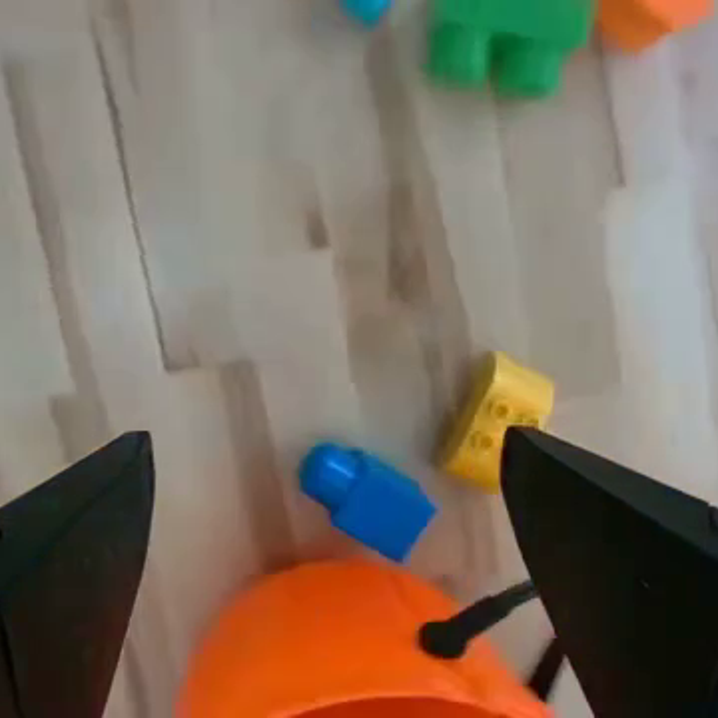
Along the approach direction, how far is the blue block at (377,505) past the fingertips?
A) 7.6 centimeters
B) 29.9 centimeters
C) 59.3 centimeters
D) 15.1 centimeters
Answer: D) 15.1 centimeters
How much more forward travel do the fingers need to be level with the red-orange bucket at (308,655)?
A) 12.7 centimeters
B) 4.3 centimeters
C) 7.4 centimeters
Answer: C) 7.4 centimeters
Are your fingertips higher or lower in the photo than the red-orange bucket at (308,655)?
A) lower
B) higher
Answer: B) higher
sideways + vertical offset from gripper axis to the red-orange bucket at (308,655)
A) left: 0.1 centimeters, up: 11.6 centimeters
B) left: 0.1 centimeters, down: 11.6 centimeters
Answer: B) left: 0.1 centimeters, down: 11.6 centimeters
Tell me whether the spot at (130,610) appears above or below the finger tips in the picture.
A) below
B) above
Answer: A) below
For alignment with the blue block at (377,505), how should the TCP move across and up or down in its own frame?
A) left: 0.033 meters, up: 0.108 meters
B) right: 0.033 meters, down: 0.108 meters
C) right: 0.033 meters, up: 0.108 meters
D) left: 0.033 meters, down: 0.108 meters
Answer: B) right: 0.033 meters, down: 0.108 meters
